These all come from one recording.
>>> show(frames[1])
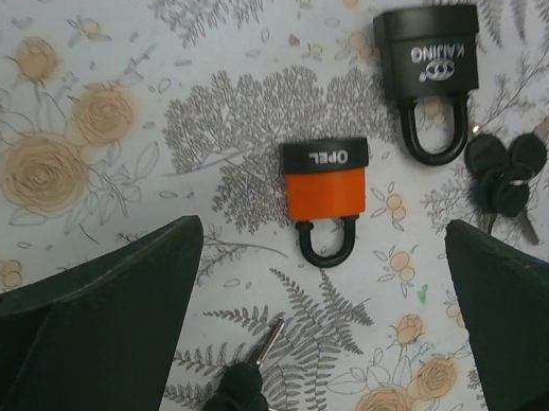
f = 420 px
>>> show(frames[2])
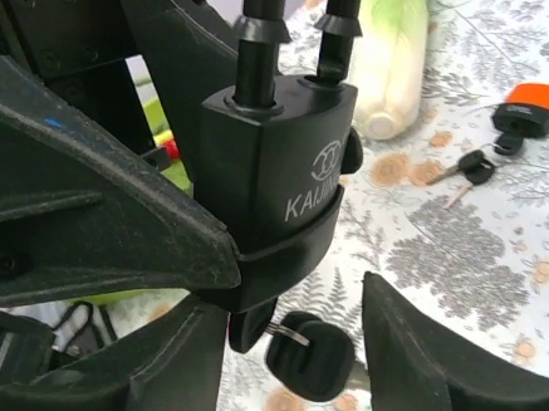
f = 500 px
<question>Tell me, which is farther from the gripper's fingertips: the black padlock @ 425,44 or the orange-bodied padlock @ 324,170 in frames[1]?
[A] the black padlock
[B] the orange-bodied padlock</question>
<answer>[A] the black padlock</answer>
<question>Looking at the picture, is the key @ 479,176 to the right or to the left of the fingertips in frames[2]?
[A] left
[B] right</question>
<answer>[B] right</answer>
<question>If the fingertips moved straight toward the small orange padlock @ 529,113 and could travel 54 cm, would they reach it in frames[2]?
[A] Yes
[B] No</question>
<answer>[A] Yes</answer>
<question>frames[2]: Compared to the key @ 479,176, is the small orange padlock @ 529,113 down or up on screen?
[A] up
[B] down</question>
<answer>[A] up</answer>
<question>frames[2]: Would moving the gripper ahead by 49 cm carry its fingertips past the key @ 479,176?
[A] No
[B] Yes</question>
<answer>[B] Yes</answer>
